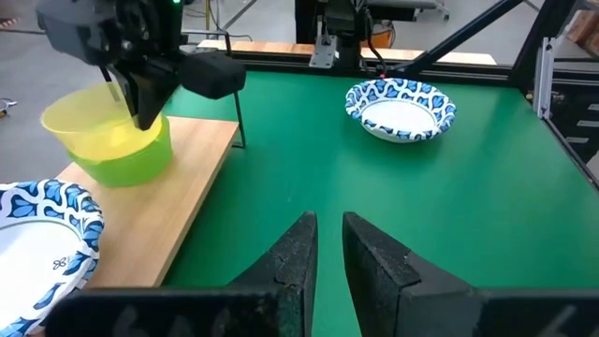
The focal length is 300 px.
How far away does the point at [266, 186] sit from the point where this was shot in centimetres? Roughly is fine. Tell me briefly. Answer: It's 43 centimeters away.
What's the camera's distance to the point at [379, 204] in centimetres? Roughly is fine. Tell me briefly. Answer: Its depth is about 41 centimeters.
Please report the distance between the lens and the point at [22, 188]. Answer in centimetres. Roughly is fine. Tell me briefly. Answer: Depth: 30 centimeters.
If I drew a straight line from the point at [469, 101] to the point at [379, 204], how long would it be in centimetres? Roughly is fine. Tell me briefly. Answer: I'd say 35 centimeters.
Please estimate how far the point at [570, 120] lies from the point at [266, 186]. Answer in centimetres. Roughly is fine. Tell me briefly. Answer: About 70 centimeters.
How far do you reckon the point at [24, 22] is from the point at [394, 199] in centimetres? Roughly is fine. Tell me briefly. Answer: Around 465 centimeters.
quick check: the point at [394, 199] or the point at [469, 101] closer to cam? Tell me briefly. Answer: The closer one is the point at [394, 199].
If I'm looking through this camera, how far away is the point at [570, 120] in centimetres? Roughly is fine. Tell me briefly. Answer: Estimated at 66 centimeters.
